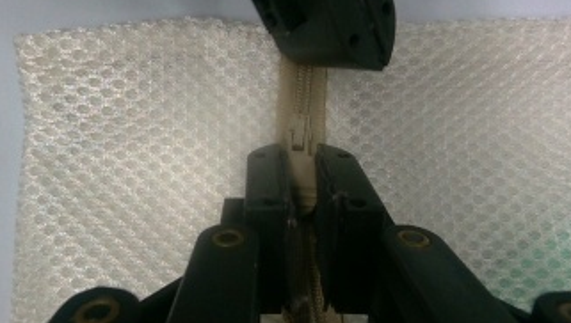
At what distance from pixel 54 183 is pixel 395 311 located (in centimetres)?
9.9

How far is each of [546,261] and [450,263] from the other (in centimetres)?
7.5

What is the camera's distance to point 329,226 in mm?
76

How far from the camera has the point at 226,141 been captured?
0.377 ft

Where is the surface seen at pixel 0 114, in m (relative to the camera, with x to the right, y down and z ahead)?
(-0.088, -0.015, 0.113)

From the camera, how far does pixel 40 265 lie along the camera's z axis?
10.7 centimetres

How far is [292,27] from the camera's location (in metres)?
0.081

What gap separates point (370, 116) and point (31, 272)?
0.110 meters

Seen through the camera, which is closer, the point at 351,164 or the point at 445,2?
the point at 351,164

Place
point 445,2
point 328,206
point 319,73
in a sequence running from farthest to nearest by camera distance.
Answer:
point 445,2
point 319,73
point 328,206

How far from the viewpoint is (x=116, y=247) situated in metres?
0.109

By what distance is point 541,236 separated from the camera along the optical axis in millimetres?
118

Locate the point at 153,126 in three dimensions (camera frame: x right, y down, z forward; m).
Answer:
(-0.040, -0.010, 0.114)

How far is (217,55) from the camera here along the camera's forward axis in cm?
11.7

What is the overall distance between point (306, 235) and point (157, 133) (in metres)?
0.055

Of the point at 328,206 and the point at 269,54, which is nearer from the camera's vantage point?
the point at 328,206

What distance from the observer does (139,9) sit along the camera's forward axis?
0.120 m

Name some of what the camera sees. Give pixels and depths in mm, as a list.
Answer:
- zipper slider (301, 132): 101 mm
